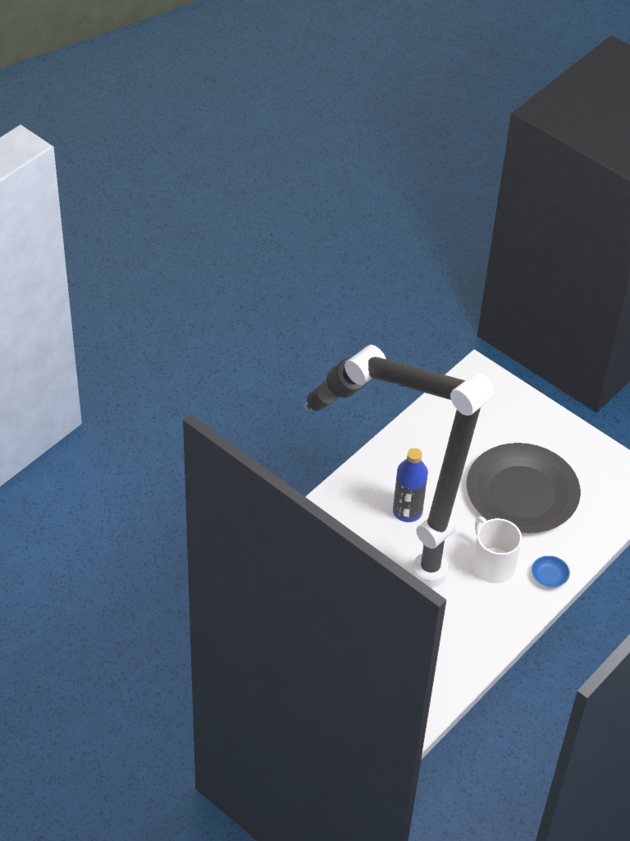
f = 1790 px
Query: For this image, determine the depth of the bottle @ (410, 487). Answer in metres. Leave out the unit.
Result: 3.68
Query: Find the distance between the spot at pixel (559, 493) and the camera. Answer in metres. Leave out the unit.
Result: 3.83
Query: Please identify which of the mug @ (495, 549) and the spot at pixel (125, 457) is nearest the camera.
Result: mug @ (495, 549)
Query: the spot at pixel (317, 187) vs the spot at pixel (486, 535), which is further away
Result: spot at pixel (317, 187)
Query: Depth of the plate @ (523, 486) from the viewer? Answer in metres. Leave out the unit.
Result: 3.84
